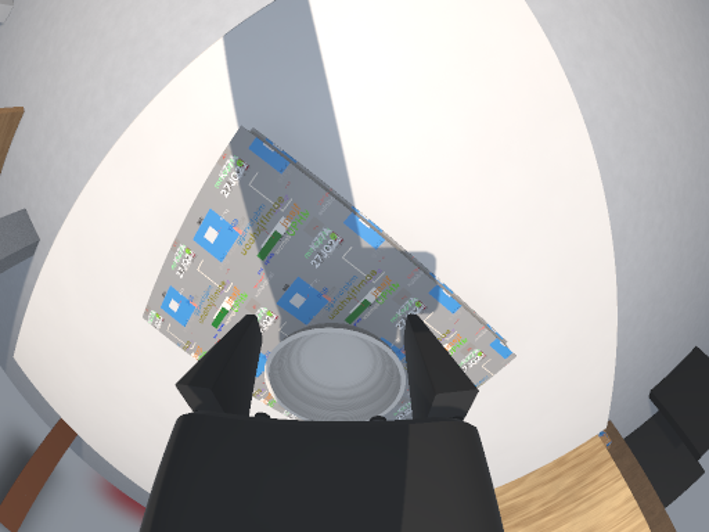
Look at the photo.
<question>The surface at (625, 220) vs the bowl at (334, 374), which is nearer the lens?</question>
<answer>the bowl at (334, 374)</answer>
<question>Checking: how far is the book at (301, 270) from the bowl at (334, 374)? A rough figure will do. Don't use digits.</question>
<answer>eight centimetres</answer>
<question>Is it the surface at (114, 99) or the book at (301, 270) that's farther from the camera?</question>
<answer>the surface at (114, 99)</answer>
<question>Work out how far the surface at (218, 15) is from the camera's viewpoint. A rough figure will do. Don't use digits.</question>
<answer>sixty-two centimetres</answer>
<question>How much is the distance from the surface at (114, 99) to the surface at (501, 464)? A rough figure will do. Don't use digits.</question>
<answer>one hundred forty-five centimetres</answer>
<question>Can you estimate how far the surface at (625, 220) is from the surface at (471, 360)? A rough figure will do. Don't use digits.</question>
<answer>one hundred twenty-four centimetres</answer>
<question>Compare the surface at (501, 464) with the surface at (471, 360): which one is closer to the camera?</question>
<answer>the surface at (471, 360)</answer>
